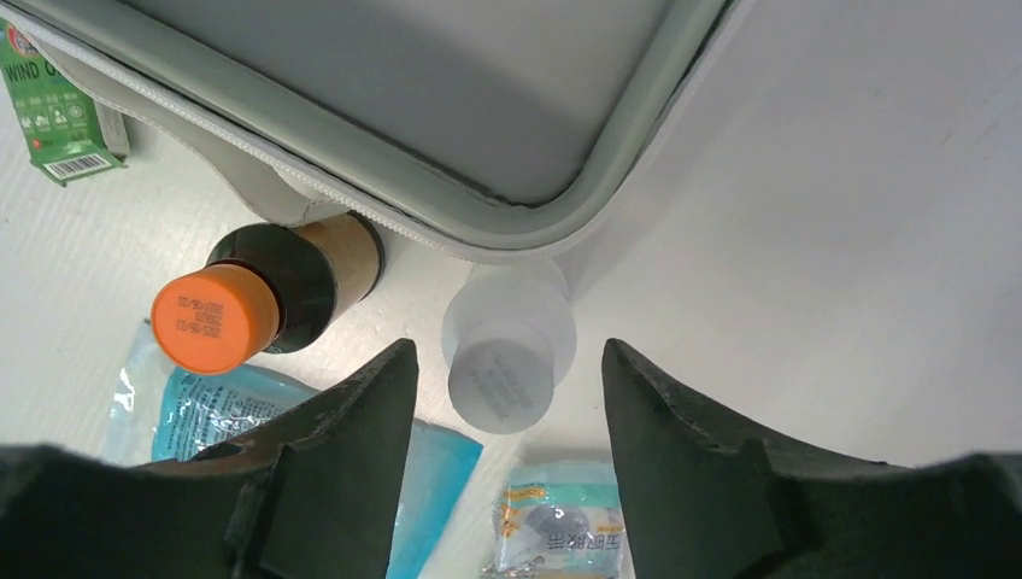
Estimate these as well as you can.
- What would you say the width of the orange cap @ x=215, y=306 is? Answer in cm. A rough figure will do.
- 3 centimetres
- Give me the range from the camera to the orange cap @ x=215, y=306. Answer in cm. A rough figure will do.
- 14 centimetres
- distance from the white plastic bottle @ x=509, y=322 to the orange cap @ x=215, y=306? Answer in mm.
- 78 millimetres
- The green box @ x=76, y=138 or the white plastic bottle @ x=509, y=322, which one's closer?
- The white plastic bottle
